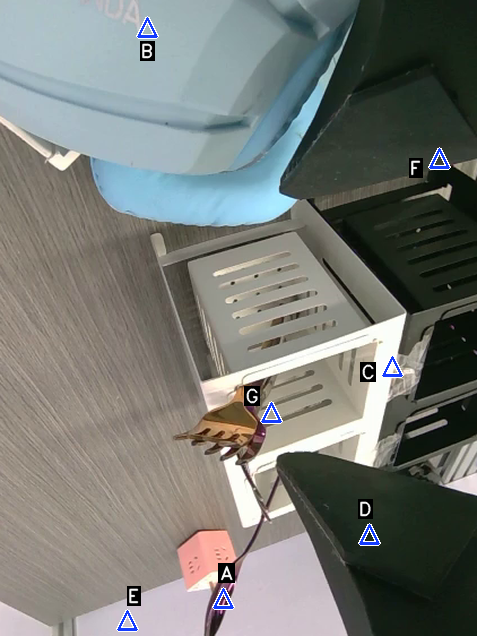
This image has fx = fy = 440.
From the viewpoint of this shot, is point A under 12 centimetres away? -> no
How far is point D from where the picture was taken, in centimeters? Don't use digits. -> nine centimetres
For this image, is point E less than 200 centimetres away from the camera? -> yes
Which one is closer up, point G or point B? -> point B
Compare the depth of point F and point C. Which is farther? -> point C
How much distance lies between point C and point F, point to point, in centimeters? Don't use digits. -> fifteen centimetres
